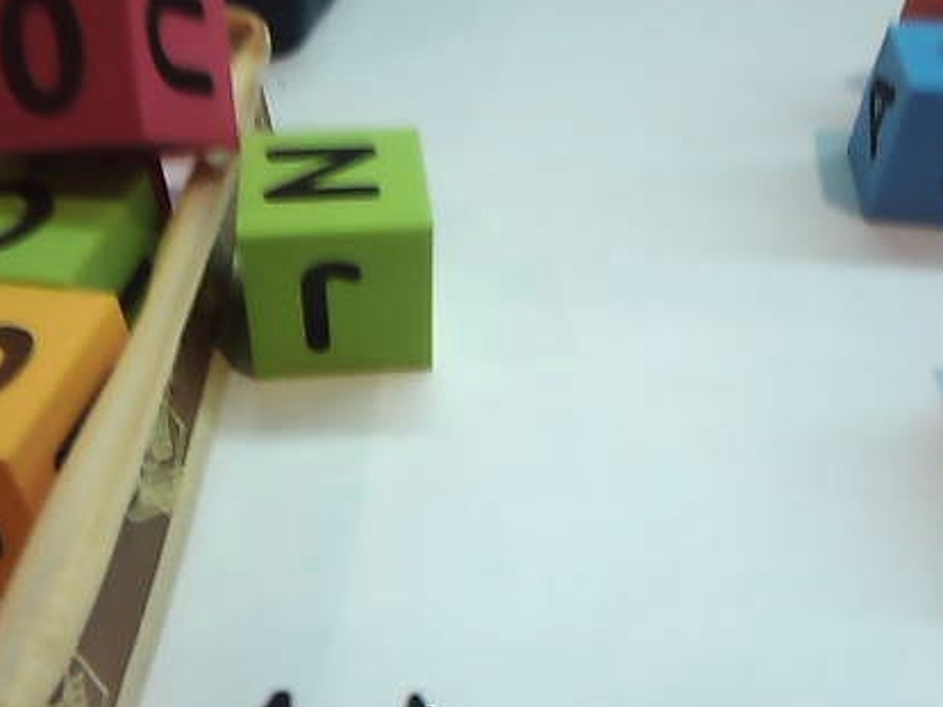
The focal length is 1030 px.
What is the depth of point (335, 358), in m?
0.288
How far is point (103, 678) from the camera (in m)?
0.204
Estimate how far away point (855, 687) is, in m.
0.222
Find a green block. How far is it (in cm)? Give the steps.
Location: (332, 217)
Endpoints: (330, 132), (339, 370)
Size in pixels = √((339 − 330)² + (370 − 132)²) = 238 px
True size ≈ 6.7 cm
Depth = focal length × true size / size in pixels = 1030 × 6.7 / 238 = 29.0 cm
